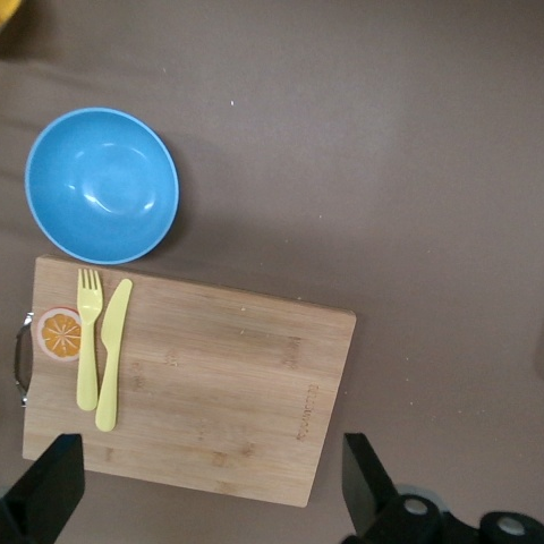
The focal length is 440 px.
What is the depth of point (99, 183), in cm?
41.4
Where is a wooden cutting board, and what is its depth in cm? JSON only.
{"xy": [231, 371], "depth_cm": 46.1}
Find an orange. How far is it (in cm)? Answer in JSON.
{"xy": [60, 323], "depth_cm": 44.8}
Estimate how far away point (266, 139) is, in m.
0.418
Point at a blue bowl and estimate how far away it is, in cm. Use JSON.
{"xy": [103, 192], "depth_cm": 41.7}
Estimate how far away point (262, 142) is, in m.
0.418
